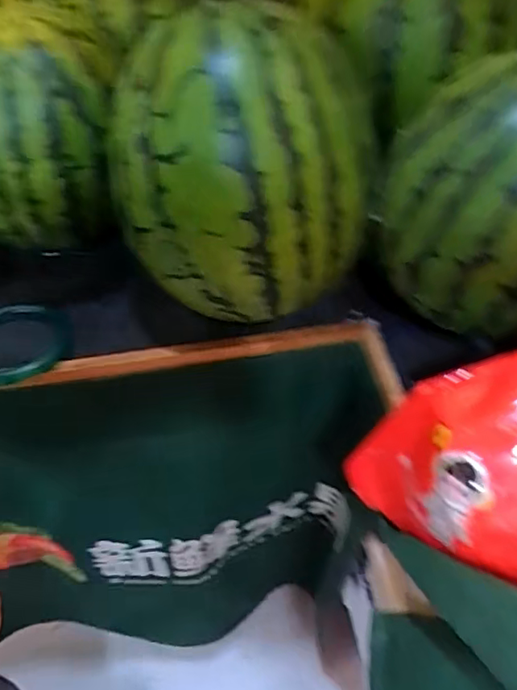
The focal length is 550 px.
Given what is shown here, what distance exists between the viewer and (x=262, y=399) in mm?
751

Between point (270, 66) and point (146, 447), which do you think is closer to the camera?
point (270, 66)

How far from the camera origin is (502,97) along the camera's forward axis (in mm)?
463

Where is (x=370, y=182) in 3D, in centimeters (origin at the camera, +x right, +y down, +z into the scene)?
(11.3, -16.3, 56.2)

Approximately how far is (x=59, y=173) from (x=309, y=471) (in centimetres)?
57.9

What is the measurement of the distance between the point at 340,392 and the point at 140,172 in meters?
0.396

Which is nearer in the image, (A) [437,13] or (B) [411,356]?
(A) [437,13]

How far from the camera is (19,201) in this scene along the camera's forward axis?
595mm

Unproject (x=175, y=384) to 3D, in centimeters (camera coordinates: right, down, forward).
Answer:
(-10.4, 5.0, 69.1)

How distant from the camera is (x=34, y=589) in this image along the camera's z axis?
1269mm

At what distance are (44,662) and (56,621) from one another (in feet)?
0.305

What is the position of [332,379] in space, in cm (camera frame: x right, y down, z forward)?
(9.6, 4.5, 73.1)

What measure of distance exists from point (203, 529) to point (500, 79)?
0.752 meters

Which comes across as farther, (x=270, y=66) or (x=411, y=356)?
(x=411, y=356)

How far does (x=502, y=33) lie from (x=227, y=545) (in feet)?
2.820

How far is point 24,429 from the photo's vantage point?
71.9 cm

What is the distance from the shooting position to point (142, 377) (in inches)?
26.28

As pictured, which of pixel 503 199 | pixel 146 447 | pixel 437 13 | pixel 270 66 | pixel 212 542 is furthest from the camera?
pixel 212 542

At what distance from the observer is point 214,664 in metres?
1.314

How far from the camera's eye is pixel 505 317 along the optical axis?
0.512 meters

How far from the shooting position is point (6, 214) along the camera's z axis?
622 millimetres

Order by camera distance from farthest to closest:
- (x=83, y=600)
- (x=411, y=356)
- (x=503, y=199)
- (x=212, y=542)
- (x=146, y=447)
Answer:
(x=83, y=600) → (x=212, y=542) → (x=146, y=447) → (x=411, y=356) → (x=503, y=199)

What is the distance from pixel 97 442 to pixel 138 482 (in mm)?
113
